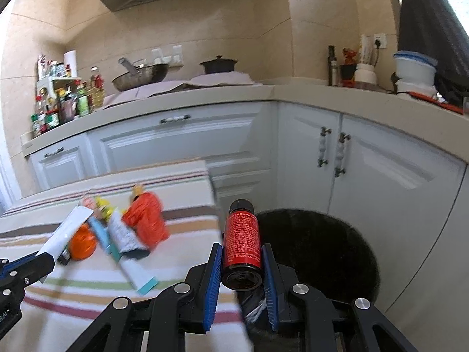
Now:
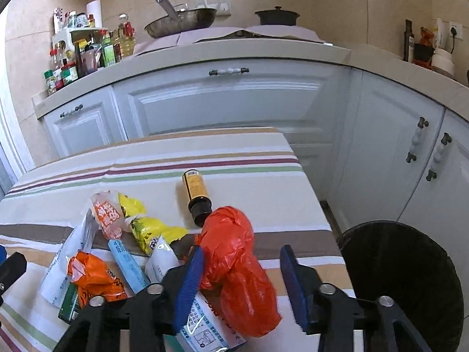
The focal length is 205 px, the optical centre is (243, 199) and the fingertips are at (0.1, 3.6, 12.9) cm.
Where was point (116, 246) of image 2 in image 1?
[94, 219]
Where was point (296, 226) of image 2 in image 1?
[193, 205]
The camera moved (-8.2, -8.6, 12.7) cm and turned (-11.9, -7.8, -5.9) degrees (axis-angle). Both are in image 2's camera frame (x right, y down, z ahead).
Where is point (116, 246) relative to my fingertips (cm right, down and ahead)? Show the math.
In image 1: (94, 219)
Lens distortion: large, but it has little effect on this depth
Without the rotation = (94, 219) rotated by (11.9, 7.8, 5.9) degrees = (133, 163)
Disparity in y = 163 − 246 = -83 px
Pixels from centre = 163 − 199 = -36 px
Depth = (focal length × move down − pixels from centre × move ahead) ÷ disparity = (205 × (-8.6) − (-36) × 12.7) ÷ (-83) = (-1763 − (-457.2)) ÷ (-83) = -1305.8 ÷ (-83) = 15.7 cm
Right of the camera ≈ -11.5 cm
Down from the camera ≈ 4.2 cm
From the fingertips = (right, down, depth) − fingertips = (-11.5, 4.2, 15.7) − (0.1, 3.6, 12.9) = (-11.6, 0.6, 2.8) cm
Would closing now pinch that exact spot? no
